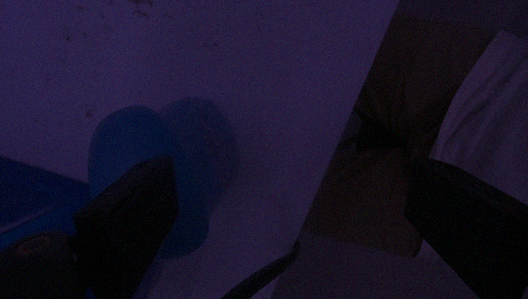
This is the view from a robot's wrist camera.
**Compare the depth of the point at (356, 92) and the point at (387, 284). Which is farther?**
the point at (387, 284)

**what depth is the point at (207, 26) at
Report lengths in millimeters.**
roughly 256 mm

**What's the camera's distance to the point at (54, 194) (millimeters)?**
roughly 249 mm

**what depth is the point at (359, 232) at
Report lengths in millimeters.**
roughly 407 mm

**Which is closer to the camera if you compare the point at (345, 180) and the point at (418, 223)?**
the point at (418, 223)

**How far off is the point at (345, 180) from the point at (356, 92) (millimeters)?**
roughly 182 mm

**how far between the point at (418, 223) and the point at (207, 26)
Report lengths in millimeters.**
roughly 242 mm

